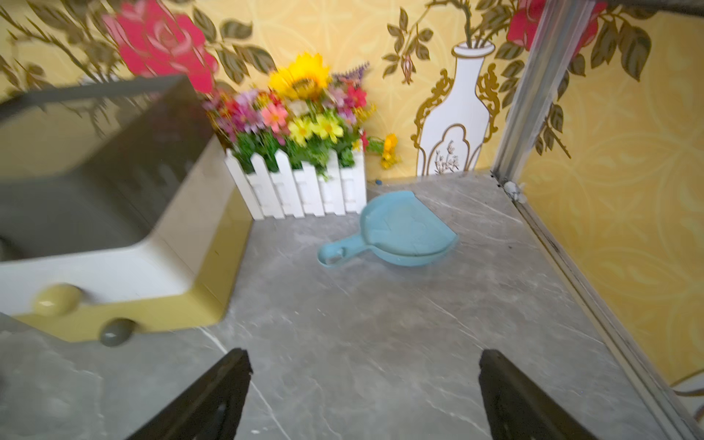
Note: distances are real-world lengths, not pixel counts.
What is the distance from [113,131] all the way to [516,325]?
1.433ft

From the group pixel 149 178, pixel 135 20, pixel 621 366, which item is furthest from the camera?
pixel 135 20

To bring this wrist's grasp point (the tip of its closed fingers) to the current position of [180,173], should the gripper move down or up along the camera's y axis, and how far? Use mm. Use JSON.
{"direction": "up", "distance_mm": 99}

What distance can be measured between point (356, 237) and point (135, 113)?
0.267m

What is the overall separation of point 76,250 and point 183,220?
0.079m

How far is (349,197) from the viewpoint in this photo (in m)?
0.411

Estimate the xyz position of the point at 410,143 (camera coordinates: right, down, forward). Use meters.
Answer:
(0.098, -0.138, 0.475)

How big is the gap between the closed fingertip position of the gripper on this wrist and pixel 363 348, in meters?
0.207

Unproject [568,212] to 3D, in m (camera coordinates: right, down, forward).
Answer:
(0.323, -0.012, 0.382)

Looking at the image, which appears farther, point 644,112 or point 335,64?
point 335,64

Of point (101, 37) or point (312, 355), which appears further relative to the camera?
point (101, 37)

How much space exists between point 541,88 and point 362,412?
19.60 inches

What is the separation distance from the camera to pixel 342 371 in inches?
10.56

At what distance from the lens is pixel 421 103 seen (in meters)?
0.429

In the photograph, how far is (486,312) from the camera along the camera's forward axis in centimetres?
30.3

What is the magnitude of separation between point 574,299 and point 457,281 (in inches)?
5.48

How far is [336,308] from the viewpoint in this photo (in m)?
0.316

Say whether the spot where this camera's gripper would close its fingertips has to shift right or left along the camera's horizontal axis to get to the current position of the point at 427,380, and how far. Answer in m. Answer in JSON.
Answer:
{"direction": "right", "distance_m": 0.071}

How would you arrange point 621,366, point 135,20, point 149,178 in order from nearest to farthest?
point 149,178 → point 621,366 → point 135,20

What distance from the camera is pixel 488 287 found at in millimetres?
325

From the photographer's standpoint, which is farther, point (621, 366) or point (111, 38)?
point (111, 38)

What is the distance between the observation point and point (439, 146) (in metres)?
0.484

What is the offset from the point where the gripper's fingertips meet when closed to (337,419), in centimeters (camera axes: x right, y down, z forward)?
(-2.2, 13.0, 14.5)

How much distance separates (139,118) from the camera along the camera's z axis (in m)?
0.220

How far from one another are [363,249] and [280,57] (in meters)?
0.295

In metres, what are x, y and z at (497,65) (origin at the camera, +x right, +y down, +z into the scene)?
(0.224, -0.235, 0.400)

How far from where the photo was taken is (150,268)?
23.2 centimetres
